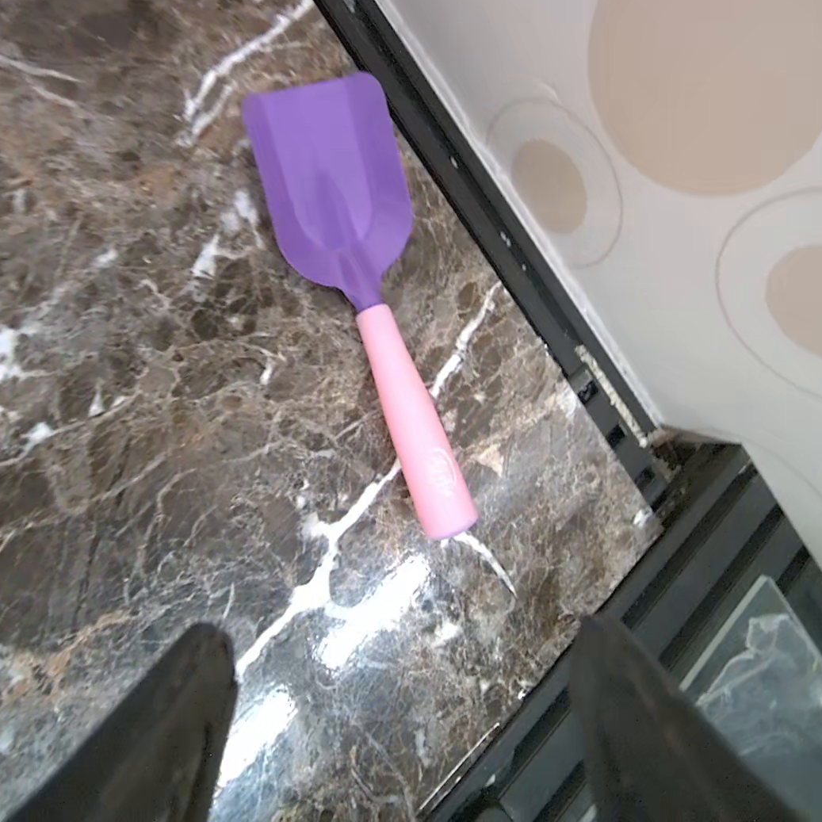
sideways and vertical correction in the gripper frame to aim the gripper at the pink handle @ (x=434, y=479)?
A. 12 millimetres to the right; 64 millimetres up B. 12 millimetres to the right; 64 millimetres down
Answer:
B
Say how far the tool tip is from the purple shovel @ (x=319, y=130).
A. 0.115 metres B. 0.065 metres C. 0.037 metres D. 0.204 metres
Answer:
D
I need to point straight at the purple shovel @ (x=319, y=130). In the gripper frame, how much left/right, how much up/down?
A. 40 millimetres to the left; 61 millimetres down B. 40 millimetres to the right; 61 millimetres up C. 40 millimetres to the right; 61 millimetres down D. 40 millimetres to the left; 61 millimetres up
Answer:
D
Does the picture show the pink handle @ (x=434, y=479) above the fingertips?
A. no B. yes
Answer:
B
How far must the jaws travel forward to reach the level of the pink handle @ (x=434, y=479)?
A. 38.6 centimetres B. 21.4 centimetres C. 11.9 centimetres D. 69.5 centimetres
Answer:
C
